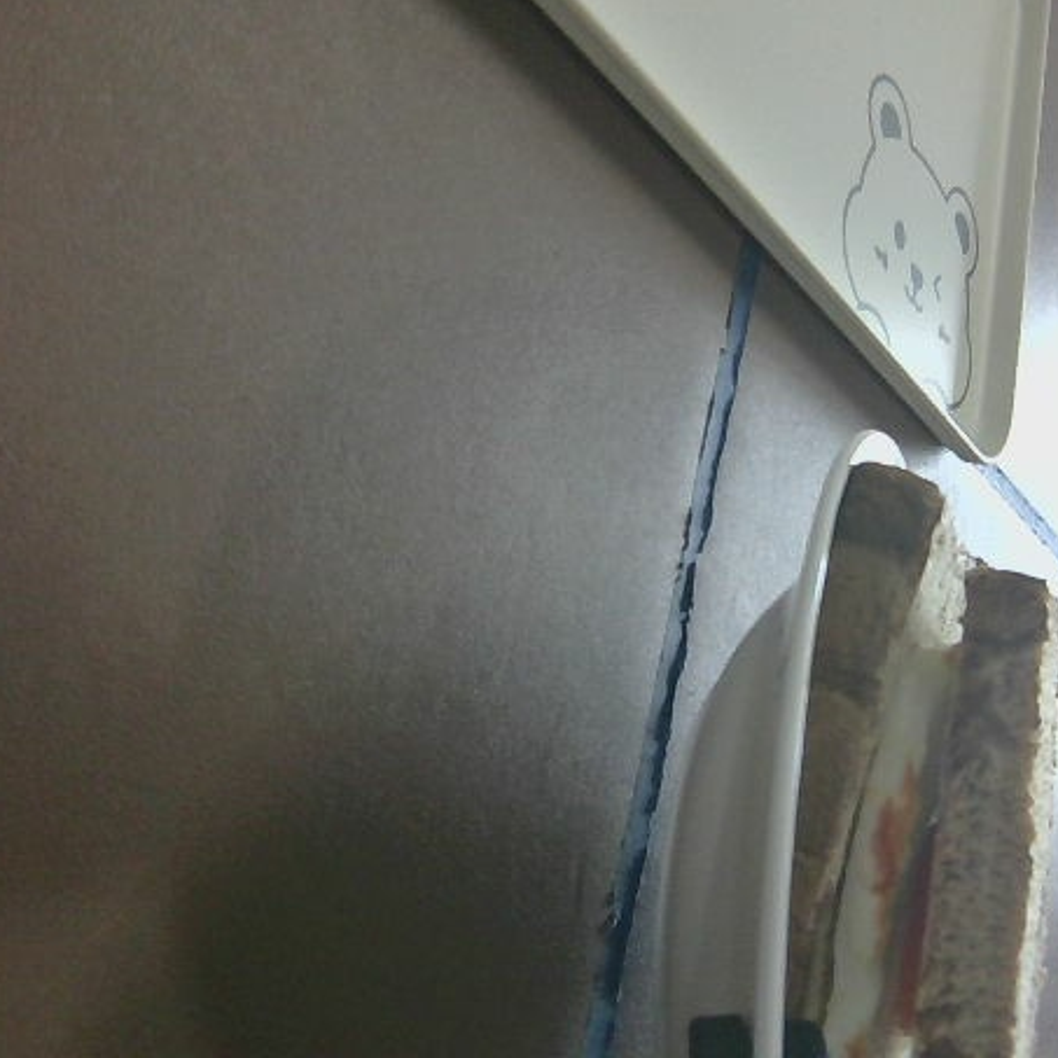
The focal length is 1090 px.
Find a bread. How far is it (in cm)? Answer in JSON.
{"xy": [998, 823], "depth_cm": 17.3}
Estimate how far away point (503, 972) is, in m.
0.211
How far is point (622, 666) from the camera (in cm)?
24.5
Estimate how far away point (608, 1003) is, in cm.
23.6
